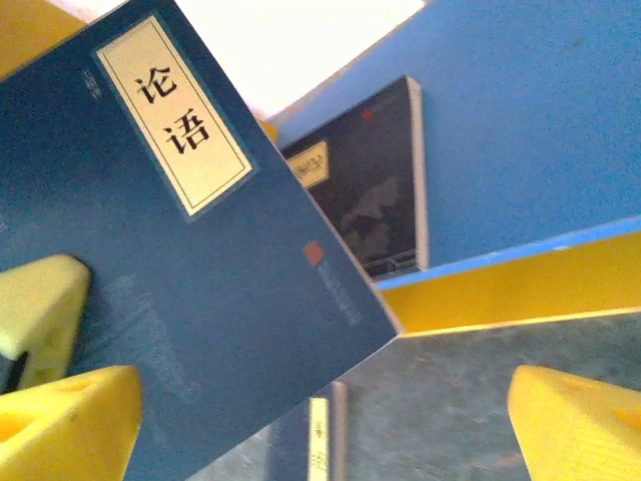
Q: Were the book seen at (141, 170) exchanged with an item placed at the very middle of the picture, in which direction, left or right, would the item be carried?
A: left
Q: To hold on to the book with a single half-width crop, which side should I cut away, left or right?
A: right
